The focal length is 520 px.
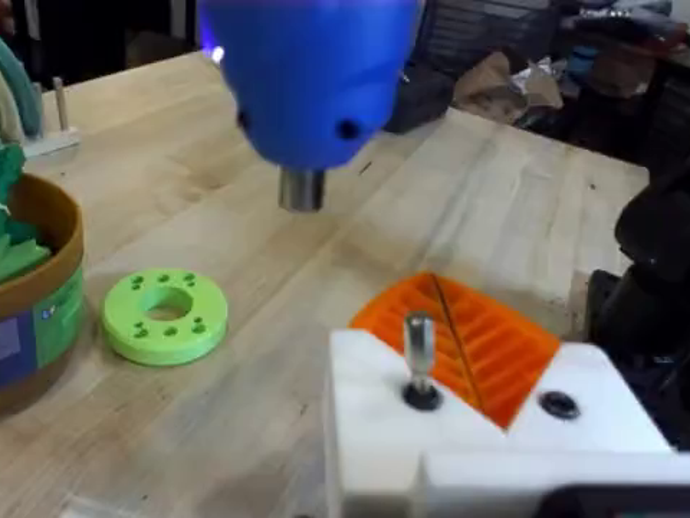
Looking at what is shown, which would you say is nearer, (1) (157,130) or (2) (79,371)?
(2) (79,371)

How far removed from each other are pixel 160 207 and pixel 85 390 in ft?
0.755

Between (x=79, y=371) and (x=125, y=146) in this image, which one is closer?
(x=79, y=371)

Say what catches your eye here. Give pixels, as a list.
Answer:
- holder (469, 423)
- screw (419, 353)

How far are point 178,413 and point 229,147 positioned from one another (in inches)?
15.82

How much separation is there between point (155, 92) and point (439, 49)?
4.183 feet

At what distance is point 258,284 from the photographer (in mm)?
441

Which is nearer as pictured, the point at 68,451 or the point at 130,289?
the point at 68,451

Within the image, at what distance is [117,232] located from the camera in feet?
1.508

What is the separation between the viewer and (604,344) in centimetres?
44.4

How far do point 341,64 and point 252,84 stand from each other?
2.0 cm

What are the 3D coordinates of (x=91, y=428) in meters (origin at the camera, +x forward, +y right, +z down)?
(0.300, -0.151, 0.100)

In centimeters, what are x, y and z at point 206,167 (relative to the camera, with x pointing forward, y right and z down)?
(59.1, -15.9, -10.5)

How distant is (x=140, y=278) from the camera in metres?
0.389

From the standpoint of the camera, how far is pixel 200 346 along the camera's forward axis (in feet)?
1.162

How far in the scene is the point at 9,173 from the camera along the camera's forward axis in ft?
1.023

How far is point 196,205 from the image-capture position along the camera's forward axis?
52.1 cm

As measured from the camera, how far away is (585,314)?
1.640 feet
